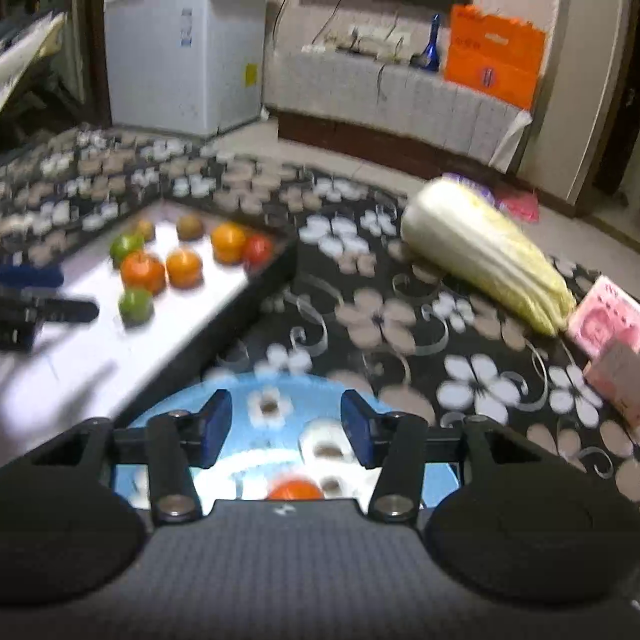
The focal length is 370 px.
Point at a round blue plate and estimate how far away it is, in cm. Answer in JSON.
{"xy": [286, 429], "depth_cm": 22.3}
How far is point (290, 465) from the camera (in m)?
0.211
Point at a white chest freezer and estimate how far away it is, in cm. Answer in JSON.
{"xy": [184, 62], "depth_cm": 153.3}
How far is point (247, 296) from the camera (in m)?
0.279
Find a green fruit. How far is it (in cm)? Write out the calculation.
Position in the image: (136, 301)
Endpoints: (136, 287), (136, 324)
Span in the image = 324 − 287 = 37 px
Physical span ≈ 2.9 cm
Depth = focal length × physical span ÷ span in the image = 370 × 2.9 ÷ 37 = 29.0 cm
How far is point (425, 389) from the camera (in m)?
0.263
